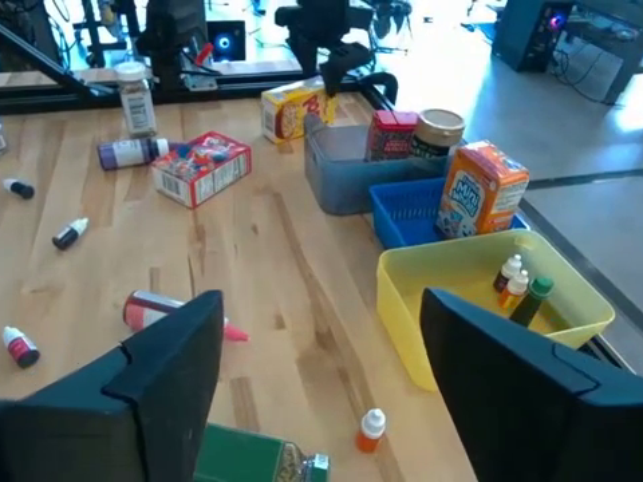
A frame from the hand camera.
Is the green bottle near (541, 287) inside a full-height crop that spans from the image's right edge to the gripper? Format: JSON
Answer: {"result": "yes"}
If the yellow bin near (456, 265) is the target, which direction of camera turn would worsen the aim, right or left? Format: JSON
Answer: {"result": "left"}
